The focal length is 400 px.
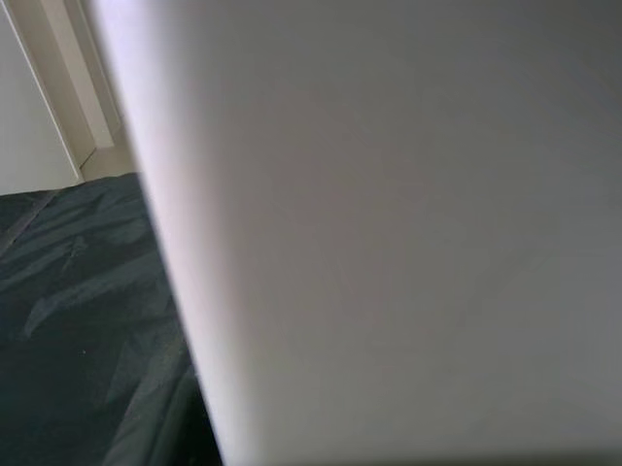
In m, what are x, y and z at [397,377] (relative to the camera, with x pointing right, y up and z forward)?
(0.012, -0.021, 0.056)

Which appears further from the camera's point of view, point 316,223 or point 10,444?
point 10,444

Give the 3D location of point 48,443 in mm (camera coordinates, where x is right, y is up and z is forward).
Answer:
(-138, -111, 201)

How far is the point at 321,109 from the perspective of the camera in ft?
0.160

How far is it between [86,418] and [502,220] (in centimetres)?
24.4

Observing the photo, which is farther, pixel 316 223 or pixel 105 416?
pixel 105 416

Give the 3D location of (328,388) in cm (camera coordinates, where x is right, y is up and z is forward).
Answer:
(0.2, -2.4, 5.9)

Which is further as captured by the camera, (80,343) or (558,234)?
(80,343)

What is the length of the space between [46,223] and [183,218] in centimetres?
43.4

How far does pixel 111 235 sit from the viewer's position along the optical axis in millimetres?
375

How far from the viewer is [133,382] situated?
9.07 inches

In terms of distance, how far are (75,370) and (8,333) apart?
0.075m

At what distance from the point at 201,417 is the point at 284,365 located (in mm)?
18

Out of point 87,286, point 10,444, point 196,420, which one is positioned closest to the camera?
point 196,420

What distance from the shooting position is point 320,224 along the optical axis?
0.053m

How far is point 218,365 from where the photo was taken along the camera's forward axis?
62 mm

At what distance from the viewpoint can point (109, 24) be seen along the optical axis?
45 millimetres

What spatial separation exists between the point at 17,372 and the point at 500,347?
0.960 feet

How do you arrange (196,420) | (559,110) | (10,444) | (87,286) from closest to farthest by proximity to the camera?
(559,110) → (196,420) → (10,444) → (87,286)

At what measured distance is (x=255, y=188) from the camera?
5.3 centimetres

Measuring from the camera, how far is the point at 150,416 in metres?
0.065

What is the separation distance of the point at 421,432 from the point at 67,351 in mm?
269

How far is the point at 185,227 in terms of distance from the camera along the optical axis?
5.5cm
